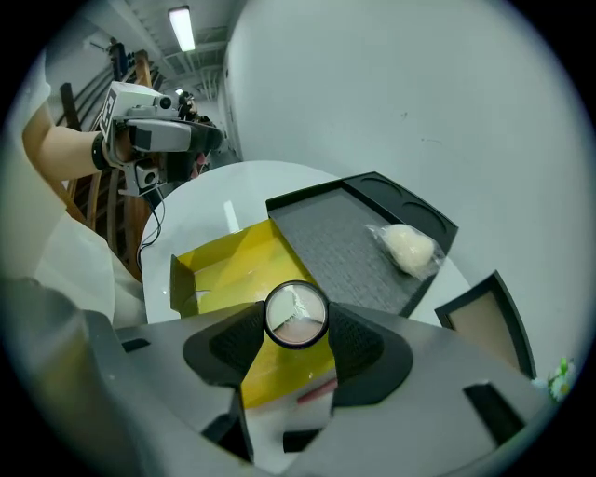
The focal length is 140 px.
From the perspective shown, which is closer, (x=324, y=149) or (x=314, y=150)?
(x=324, y=149)

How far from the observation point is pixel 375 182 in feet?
0.81

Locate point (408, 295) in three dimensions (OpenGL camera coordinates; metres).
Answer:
(0.109, -0.060, -0.112)

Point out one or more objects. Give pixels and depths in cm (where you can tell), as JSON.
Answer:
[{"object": "compact", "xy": [295, 314], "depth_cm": 9.5}, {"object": "yellow box", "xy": [237, 269], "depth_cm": 20.1}, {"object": "black tray", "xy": [340, 238], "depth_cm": 16.6}, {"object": "pink strip", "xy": [317, 392]}]

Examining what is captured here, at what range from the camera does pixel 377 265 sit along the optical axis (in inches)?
5.50

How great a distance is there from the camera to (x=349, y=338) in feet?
0.21

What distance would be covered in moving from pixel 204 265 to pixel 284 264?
128 mm

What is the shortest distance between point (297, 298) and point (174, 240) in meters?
0.31

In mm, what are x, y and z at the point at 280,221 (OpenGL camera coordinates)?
(-24, 19, -190)

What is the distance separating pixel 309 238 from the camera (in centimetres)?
16.8

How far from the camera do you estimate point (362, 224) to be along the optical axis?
183mm

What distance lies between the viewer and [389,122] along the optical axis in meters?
0.24

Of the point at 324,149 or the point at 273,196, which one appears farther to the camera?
the point at 324,149

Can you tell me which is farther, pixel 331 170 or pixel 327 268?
pixel 331 170

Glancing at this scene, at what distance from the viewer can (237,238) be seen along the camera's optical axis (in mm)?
202

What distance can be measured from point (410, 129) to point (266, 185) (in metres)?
0.38

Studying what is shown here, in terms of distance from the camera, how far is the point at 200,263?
0.627 ft

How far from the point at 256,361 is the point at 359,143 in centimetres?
51.4
